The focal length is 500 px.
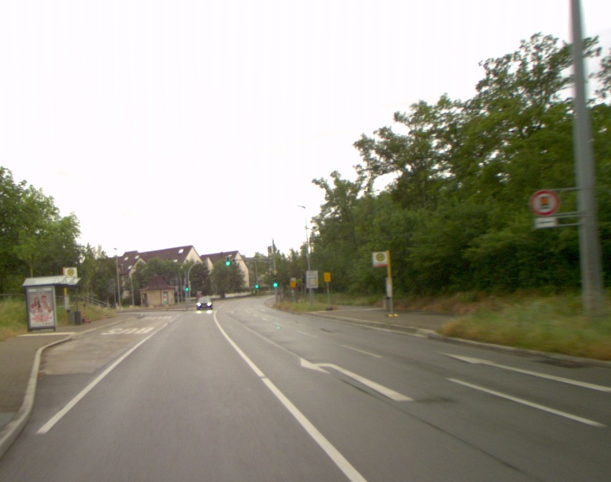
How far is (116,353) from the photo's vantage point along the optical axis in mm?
13972

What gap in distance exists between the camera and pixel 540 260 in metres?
24.2

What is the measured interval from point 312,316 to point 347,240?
29.3 metres

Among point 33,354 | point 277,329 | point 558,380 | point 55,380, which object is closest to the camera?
point 55,380

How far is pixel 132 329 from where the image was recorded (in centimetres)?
2474

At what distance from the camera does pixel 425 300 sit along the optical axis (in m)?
31.2

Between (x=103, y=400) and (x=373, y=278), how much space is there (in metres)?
39.5

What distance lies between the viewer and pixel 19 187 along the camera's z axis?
3320 cm

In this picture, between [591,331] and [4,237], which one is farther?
[4,237]

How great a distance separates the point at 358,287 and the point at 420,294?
15.8 metres

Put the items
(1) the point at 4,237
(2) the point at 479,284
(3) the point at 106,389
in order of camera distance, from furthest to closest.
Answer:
(1) the point at 4,237 → (2) the point at 479,284 → (3) the point at 106,389

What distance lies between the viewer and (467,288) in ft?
97.1

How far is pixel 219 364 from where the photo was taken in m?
11.8

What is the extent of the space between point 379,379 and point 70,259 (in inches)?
1073

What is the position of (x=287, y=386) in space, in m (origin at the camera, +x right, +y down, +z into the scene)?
(-0.39, 2.65, 9.00)

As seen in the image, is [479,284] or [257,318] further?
[257,318]

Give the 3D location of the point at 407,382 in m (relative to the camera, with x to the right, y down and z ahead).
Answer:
(1.69, 2.56, 9.32)

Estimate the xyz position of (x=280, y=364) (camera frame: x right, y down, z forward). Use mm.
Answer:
(-685, 2934, 11781)

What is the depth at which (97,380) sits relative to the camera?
30.9ft

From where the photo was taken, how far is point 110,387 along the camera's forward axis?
8.70 meters

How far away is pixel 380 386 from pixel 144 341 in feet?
37.3

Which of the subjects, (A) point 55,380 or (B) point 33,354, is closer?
(A) point 55,380

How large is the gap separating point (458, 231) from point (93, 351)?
20.6 m
